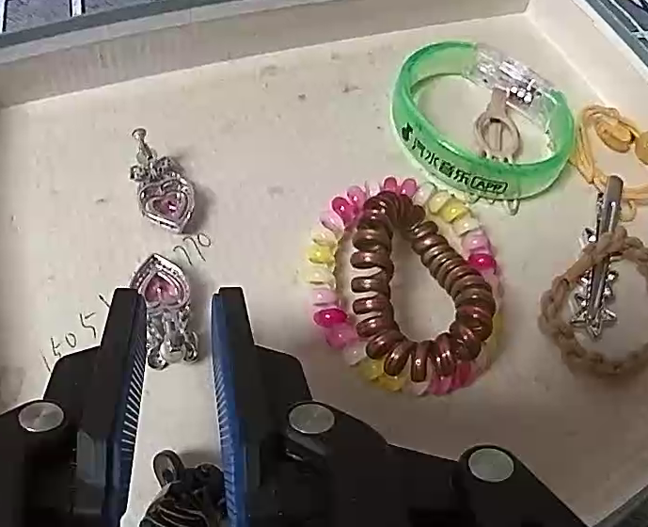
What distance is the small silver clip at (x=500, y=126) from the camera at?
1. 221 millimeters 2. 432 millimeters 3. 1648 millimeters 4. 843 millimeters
1. 221 millimeters
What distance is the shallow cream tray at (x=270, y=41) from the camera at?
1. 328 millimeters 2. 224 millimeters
2. 224 millimeters
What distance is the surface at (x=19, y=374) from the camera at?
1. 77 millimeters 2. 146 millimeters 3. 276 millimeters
2. 146 millimeters
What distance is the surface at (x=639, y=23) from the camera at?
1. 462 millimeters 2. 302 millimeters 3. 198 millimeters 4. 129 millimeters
2. 302 millimeters
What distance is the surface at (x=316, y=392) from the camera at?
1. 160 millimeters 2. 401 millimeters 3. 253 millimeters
1. 160 millimeters
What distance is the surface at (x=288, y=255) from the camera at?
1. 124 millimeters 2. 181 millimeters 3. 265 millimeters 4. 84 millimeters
2. 181 millimeters
